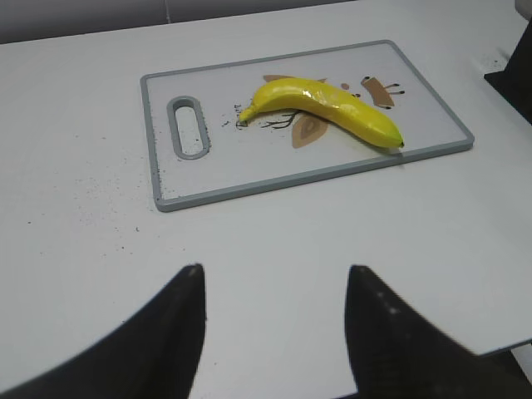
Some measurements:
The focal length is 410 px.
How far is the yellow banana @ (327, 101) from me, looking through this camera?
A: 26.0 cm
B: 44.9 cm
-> B
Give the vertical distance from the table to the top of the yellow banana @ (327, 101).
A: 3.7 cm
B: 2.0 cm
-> A
